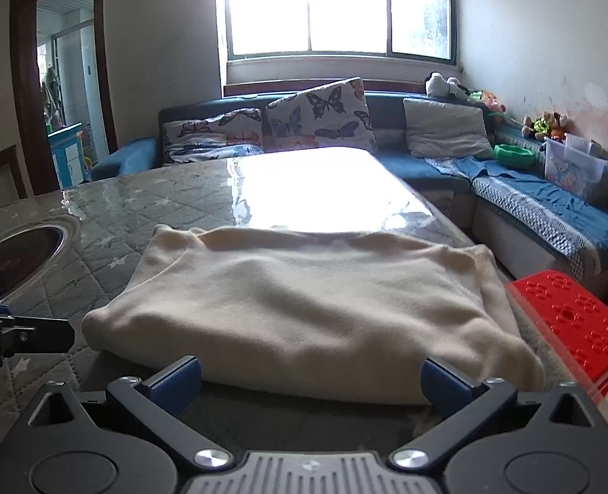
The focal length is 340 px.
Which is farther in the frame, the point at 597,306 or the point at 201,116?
the point at 201,116

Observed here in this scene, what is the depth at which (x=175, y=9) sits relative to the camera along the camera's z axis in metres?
1.640

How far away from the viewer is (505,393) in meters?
0.071

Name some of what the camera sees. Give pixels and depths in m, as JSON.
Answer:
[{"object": "blue sofa", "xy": [539, 199], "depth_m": 1.271}, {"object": "red stool", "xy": [571, 322], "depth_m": 0.455}, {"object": "cloth", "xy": [302, 299], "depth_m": 0.204}]

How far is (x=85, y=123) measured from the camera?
3.378 m

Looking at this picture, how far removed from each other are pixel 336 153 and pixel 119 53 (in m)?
1.994

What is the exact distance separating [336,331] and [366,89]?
2563 mm

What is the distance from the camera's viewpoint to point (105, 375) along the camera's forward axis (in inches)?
7.08

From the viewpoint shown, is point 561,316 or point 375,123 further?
point 375,123

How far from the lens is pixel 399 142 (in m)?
2.067

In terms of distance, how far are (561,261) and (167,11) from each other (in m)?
2.467

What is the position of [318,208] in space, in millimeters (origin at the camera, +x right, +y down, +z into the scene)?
(17, -44, 394)

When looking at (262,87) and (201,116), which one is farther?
(262,87)

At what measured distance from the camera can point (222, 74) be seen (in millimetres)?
2025

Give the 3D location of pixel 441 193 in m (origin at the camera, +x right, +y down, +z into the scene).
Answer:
(0.679, -0.277, 1.577)

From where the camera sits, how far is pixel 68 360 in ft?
0.623

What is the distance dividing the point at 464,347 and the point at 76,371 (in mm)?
245

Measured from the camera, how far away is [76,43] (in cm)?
288.9
